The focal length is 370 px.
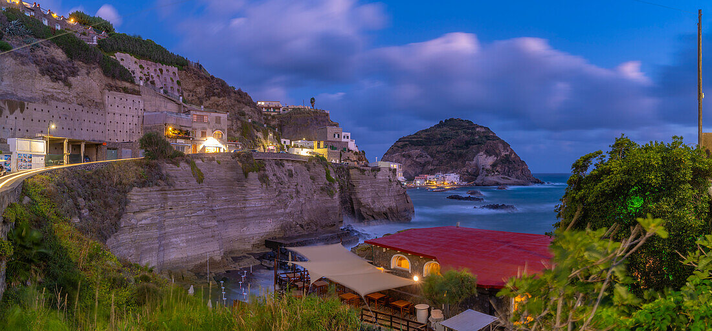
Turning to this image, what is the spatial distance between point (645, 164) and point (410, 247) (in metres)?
9.30

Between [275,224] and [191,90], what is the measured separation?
130 ft

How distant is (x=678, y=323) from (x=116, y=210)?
25571 mm

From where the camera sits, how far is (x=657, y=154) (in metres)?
11.1

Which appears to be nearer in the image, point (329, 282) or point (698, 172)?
point (698, 172)

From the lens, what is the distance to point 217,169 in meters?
32.2

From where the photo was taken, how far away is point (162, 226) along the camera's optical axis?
25.0 metres

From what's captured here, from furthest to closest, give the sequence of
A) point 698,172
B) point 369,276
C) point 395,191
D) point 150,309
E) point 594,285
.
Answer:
1. point 395,191
2. point 369,276
3. point 698,172
4. point 150,309
5. point 594,285

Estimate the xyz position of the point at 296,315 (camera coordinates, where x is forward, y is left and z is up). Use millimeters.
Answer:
(6574, 1056, -2644)

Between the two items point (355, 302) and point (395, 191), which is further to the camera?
point (395, 191)

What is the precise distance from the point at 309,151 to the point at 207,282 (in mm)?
38955

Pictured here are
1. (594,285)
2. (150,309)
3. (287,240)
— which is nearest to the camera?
(594,285)

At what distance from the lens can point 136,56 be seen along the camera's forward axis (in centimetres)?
5841

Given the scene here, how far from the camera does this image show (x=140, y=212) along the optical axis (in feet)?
78.1

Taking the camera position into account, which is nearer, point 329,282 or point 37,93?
point 329,282

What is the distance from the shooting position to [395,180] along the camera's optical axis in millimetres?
58469

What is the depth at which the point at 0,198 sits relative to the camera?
29.5ft

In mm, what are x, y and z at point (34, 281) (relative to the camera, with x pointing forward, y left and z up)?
(10469, 9029, -3264)

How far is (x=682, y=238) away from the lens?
31.6 feet

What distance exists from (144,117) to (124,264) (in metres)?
34.9

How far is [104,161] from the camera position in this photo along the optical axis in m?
24.5

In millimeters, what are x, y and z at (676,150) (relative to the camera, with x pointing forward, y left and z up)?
(10695, -9206, 437)

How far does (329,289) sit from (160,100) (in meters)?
46.8
